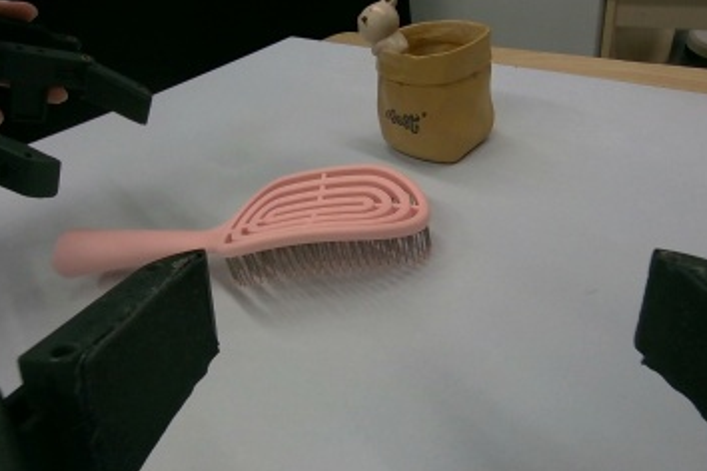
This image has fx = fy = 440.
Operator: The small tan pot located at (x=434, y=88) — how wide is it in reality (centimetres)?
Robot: 7.6 centimetres
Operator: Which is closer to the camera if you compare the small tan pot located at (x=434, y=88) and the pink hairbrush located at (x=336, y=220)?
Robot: The pink hairbrush
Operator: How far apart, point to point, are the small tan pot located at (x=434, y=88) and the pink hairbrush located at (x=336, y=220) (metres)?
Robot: 0.113 metres
